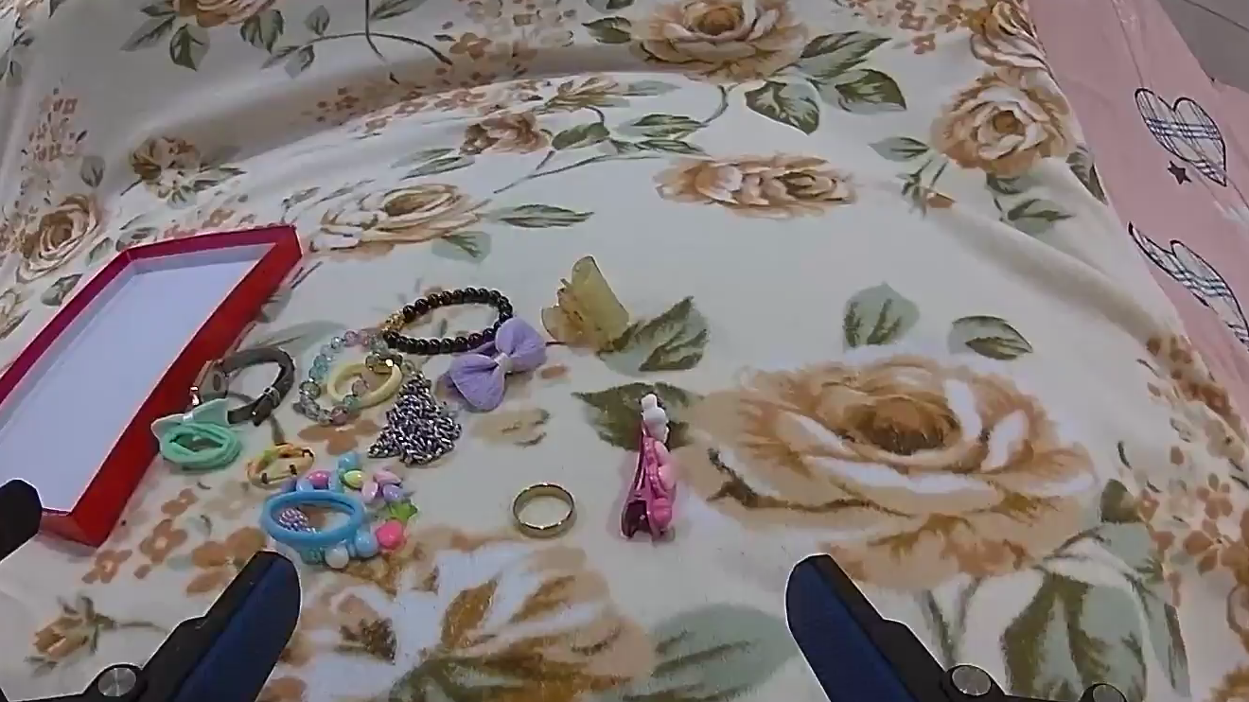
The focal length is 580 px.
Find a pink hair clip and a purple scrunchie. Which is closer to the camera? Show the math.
Pink hair clip: pixel (651, 497), depth: about 19.8 cm
Purple scrunchie: pixel (478, 373), depth: about 26.7 cm
Comparison: 19.8 < 26.7
Closer: pink hair clip
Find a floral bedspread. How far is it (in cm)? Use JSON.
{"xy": [730, 57], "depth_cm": 53.0}
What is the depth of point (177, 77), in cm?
53.6
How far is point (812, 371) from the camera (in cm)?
24.8
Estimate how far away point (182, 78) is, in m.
0.538
